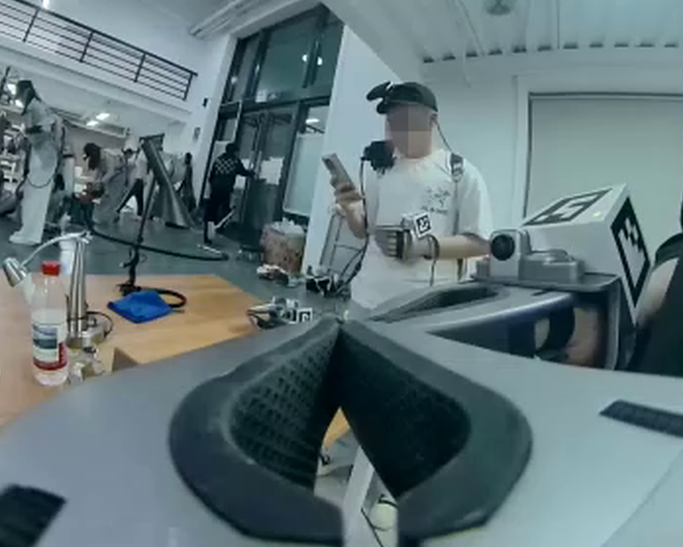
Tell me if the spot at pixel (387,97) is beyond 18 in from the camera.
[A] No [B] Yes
B
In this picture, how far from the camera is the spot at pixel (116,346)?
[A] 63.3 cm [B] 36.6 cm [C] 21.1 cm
A
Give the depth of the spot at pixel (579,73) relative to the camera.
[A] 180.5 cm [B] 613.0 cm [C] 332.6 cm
A
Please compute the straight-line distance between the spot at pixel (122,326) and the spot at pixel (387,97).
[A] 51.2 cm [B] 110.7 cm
B
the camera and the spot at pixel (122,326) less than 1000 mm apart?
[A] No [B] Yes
B
